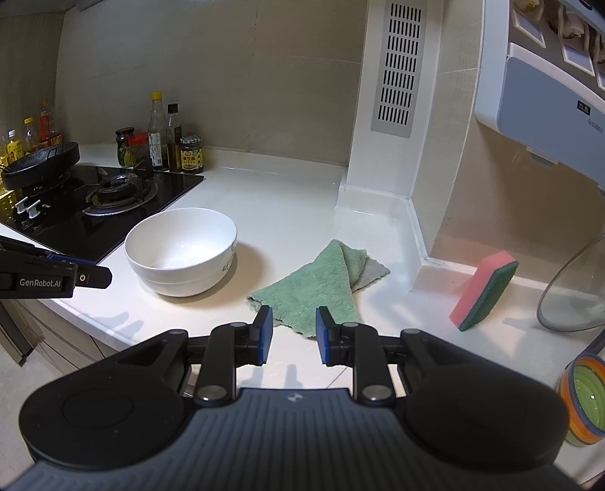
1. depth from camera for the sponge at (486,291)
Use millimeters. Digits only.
314
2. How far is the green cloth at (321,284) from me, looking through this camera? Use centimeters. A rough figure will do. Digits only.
37
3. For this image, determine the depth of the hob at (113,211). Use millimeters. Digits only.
538
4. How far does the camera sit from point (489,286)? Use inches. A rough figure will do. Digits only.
12
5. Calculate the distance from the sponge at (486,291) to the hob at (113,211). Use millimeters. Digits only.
711
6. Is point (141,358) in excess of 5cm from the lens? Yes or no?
Yes
